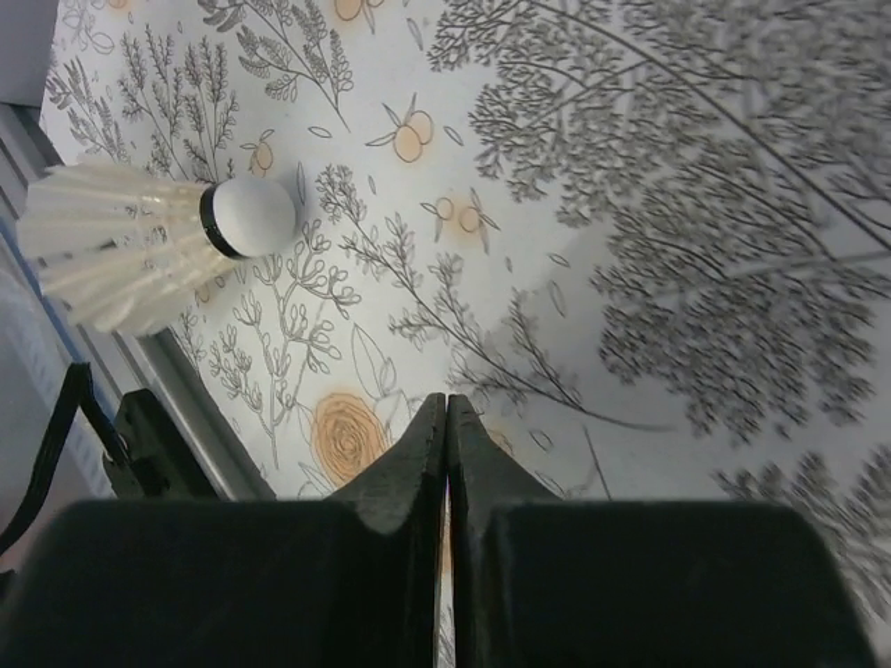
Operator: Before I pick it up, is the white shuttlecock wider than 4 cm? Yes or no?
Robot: yes
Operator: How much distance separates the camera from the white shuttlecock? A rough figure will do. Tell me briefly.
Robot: Somewhere near 18 cm.
